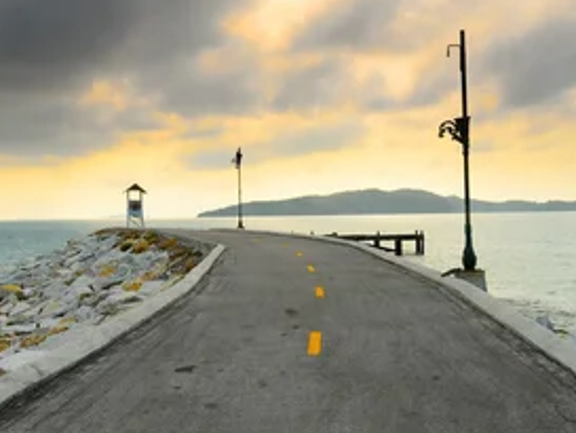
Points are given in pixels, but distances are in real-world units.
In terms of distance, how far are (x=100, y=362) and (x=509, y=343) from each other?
20.4 feet

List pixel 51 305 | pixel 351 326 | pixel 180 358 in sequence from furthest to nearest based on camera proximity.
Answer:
pixel 51 305
pixel 351 326
pixel 180 358

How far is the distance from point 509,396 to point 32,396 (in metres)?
5.51

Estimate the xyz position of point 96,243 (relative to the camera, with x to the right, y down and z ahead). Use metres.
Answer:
(-14.96, 2.24, 49.91)

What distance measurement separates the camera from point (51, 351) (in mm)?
8914

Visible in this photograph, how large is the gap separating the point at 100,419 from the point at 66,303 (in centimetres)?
1648

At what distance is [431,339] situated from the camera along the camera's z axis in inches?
404

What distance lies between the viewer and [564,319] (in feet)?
98.8

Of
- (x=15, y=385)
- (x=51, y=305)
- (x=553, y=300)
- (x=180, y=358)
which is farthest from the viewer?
(x=553, y=300)

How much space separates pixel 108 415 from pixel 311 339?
4.21 m

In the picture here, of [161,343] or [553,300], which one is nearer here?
[161,343]

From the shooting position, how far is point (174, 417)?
258 inches

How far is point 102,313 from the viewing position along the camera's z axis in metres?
16.2

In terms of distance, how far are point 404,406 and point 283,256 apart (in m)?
19.0

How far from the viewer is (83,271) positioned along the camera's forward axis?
3221 centimetres

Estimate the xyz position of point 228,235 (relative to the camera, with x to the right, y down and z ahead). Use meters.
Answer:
(-4.01, 1.38, 43.53)

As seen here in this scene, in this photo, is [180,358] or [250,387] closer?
[250,387]

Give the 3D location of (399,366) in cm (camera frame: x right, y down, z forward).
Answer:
(152, 204, 853)

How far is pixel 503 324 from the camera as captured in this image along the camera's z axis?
11.4 m

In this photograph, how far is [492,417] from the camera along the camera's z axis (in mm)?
6458

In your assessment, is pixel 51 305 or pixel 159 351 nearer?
pixel 159 351

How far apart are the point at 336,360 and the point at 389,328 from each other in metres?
2.49

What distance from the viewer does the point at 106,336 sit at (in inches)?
401
